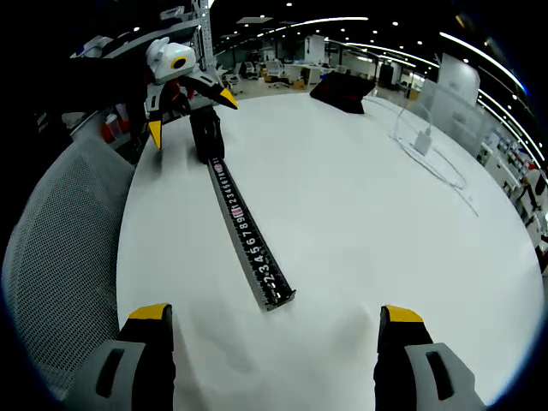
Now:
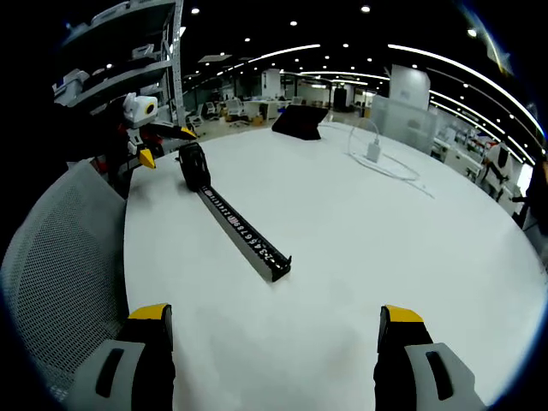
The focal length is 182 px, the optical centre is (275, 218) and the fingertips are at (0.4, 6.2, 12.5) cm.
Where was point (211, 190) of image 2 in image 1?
[222, 164]
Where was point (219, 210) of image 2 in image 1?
[224, 194]
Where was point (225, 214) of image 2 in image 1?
[230, 202]
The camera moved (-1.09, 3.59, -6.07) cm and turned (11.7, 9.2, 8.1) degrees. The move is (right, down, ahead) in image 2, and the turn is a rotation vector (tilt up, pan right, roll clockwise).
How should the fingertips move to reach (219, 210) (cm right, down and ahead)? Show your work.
Match in image 1: (224, 194)
Lens distortion: small
With the camera's turn undone = (224, 194) rotated by (-11.7, -9.2, -8.1) degrees = (190, 241)
Disparity in y = 241 - 210 = 31 px
Pixels from centre = 241 - 218 = 23 px
Depth = (focal length * move down - pixels from centre * move ahead) / disparity = (182 * 3.59 - 23 * (-6.07)) / 31 = (653.38 - (-139.61)) / 31 = 792.99 / 31 = 25.6 cm
Right of the camera ≈ -8.1 cm
Down from the camera ≈ -1.2 cm
From the fingertips = (right, down, depth) - fingertips = (-8.1, -1.2, 25.6) - (0.4, 6.2, 12.5) = (-8.5, -7.4, 13.1) cm
Between the fingers? no
